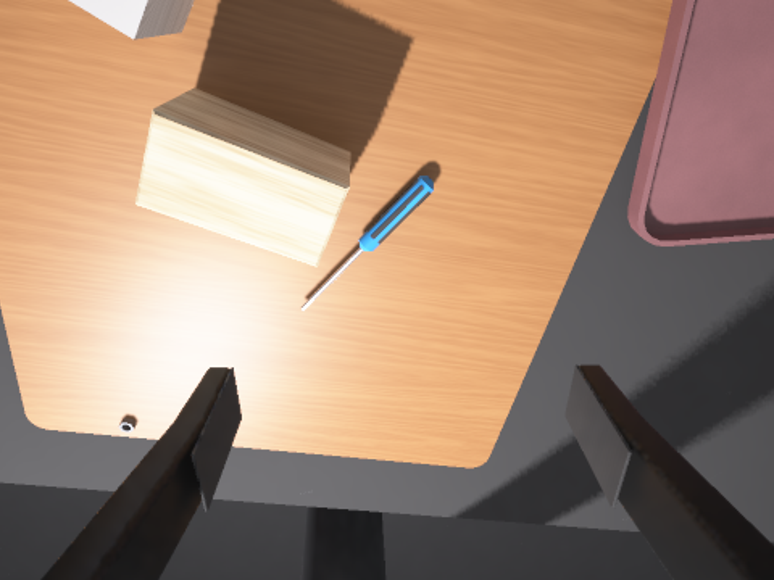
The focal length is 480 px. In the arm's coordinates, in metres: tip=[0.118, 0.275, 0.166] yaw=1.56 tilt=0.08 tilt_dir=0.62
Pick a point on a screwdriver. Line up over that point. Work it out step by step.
Screwdriver: pixel (384, 226)
Spot straight below the gripper: (382, 230)
Offset right in the picture ≈ 0.001 m
Offset up in the picture ≈ 0.003 m
Picture right, in the arm's axes = (cos(yaw), sin(yaw)) = (cos(1.56), sin(1.56)) = (0.011, 1.000)
Picture up, in the arm's axes = (-sin(yaw), cos(yaw)) = (-1.000, 0.011)
Move = offset right * picture right + offset up * picture up = 0.001 * (0.011, 1.000) + 0.003 * (-1.000, 0.011) = (-0.003, 0.001) m
Goal = tip + move = (0.118, 0.275) + (-0.003, 0.001) = (0.115, 0.276) m
Length of the move = sqrt((-0.003)^2 + 0.001^2) = 0.003 m
Lined up already (within 0.02 m)? 0.003 < 0.02, so yes
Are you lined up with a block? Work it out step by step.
Block: pixel (242, 176)
Spot straight below the gripper: (382, 230)
Offset right in the picture ≈ -0.063 m
Offset up in the picture ≈ 0.048 m
Picture right, in the arm's axes = (cos(yaw), sin(yaw)) = (cos(1.56), sin(1.56)) = (0.011, 1.000)
Picture up, in the arm's axes = (-sin(yaw), cos(yaw)) = (-1.000, 0.011)
Move = offset right * picture right + offset up * picture up = -0.063 * (0.011, 1.000) + 0.048 * (-1.000, 0.011) = (-0.049, -0.062) m
Goal = tip + move = (0.118, 0.275) + (-0.049, -0.062) = (0.069, 0.213) m
Length of the move = sqrt((-0.049)^2 + (-0.062)^2) = 0.079 m
Lined up (within 0.02 m)? 0.079 >= 0.02, so no
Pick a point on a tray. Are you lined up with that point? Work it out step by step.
Tray: pixel (768, 121)
Spot straight below the gripper: (382, 230)
Offset right in the picture ≈ 0.211 m
Offset up in the picture ≈ 0.056 m
Picture right, in the arm's axes = (cos(yaw), sin(yaw)) = (cos(1.56), sin(1.56)) = (0.011, 1.000)
Picture up, in the arm's axes = (-sin(yaw), cos(yaw)) = (-1.000, 0.011)
Move = offset right * picture right + offset up * picture up = 0.211 * (0.011, 1.000) + 0.056 * (-1.000, 0.011) = (-0.054, 0.212) m
Goal = tip + move = (0.118, 0.275) + (-0.054, 0.212) = (0.064, 0.487) m
Length of the move = sqrt((-0.054)^2 + 0.212^2) = 0.219 m
Lined up (within 0.02 m)? 0.219 >= 0.02, so no
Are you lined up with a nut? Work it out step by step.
Nut: pixel (128, 424)
Spot straight below the gripper: (382, 230)
Offset right in the picture ≈ -0.183 m
Offset up in the picture ≈ -0.149 m
Picture right, in the arm's axes = (cos(yaw), sin(yaw)) = (cos(1.56), sin(1.56)) = (0.011, 1.000)
Picture up, in the arm's axes = (-sin(yaw), cos(yaw)) = (-1.000, 0.011)
Move = offset right * picture right + offset up * picture up = -0.183 * (0.011, 1.000) + (-0.149) * (-1.000, 0.011) = (0.147, -0.185) m
Goal = tip + move = (0.118, 0.275) + (0.147, -0.185) = (0.265, 0.090) m
Length of the move = sqrt(0.147^2 + (-0.185)^2) = 0.236 m
Lined up (within 0.02 m)? 0.236 >= 0.02, so no
